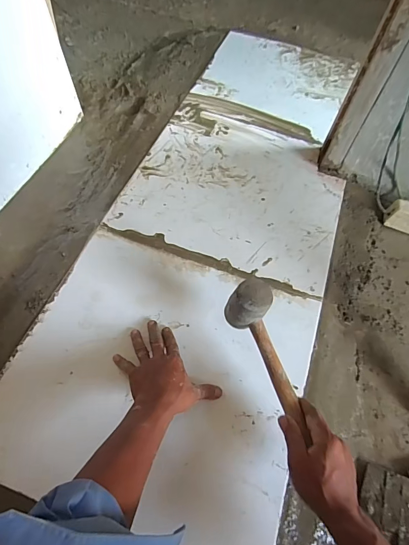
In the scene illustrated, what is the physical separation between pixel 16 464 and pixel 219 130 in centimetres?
88.2

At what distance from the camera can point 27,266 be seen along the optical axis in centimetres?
70.6

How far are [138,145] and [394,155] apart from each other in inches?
23.61

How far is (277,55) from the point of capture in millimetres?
1199

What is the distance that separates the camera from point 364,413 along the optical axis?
0.615 metres

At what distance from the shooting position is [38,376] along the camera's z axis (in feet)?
1.793

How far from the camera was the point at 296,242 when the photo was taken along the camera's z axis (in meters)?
0.776

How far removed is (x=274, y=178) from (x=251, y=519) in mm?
722

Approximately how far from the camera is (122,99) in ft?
3.415

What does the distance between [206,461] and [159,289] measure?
315 mm

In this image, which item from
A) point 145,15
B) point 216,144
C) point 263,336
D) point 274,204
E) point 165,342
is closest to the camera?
point 263,336

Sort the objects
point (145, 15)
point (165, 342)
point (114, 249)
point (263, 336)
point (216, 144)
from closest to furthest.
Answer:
point (263, 336) → point (165, 342) → point (114, 249) → point (216, 144) → point (145, 15)

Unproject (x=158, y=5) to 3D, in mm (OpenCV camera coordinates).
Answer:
(-182, -1027, 1391)

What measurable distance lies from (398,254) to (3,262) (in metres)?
0.890

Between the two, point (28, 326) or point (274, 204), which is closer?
point (28, 326)

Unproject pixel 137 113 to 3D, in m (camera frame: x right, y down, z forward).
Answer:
(-0.192, -0.449, 0.995)

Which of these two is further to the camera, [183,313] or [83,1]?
[83,1]

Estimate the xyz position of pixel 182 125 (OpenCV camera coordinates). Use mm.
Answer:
(-63, -397, 958)

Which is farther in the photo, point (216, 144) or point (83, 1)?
point (83, 1)

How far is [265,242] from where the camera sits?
0.765 metres

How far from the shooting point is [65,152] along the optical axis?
3.002 feet

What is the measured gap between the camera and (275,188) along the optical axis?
86.1 centimetres

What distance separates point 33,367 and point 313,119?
0.960 m
